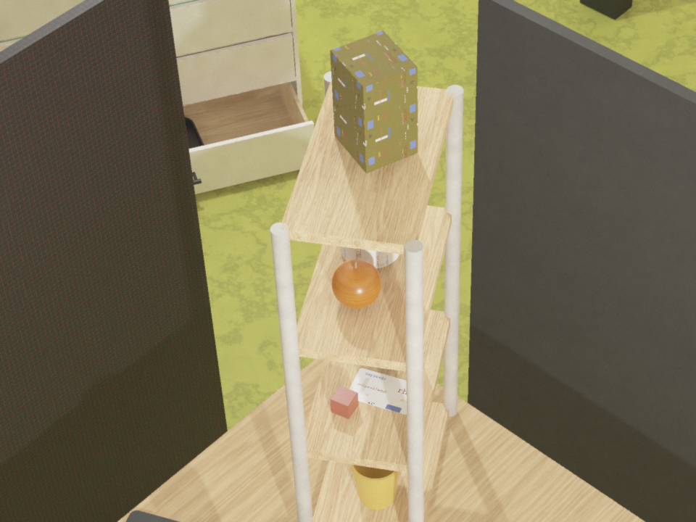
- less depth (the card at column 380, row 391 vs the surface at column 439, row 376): card at column 380, row 391
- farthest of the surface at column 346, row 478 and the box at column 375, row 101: surface at column 346, row 478
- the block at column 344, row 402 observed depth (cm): 213
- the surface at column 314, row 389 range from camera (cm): 246
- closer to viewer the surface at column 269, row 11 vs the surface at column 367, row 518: surface at column 367, row 518
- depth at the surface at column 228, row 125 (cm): 395
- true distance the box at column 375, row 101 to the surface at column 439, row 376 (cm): 164
